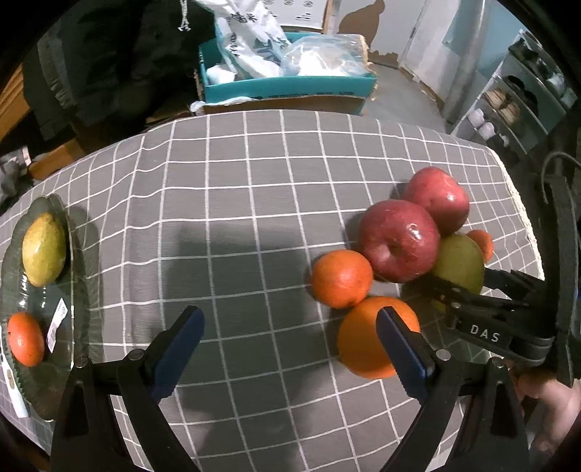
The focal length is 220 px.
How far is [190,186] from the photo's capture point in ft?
0.600

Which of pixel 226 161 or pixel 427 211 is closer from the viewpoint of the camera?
pixel 427 211

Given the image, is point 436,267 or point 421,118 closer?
point 436,267

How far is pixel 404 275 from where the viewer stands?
157 mm

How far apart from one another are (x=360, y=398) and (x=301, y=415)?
5.0 centimetres

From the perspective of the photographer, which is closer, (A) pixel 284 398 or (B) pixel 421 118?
(A) pixel 284 398

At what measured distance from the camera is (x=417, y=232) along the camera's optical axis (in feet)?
0.467

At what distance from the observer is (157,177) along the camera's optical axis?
6.96 inches

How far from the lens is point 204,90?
0.945 feet

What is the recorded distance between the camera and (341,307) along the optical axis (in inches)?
6.01

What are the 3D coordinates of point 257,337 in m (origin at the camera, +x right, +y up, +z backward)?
(-0.024, -0.070, -0.156)

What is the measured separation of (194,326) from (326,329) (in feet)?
0.363

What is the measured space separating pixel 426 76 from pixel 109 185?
73.98 inches

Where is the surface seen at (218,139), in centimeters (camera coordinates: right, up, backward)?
(-7.3, 10.9, -20.6)

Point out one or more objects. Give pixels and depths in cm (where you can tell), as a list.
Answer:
- mango (44, 249)
- teal box (291, 85): 32.4 cm
- smaller tangerine (341, 278): 14.5 cm
- small orange (25, 343)
- big orange (367, 338): 12.8 cm
- green glass plate (73, 276)

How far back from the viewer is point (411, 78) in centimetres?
112.6

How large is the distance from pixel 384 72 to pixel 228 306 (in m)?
1.724

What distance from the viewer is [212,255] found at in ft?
0.555
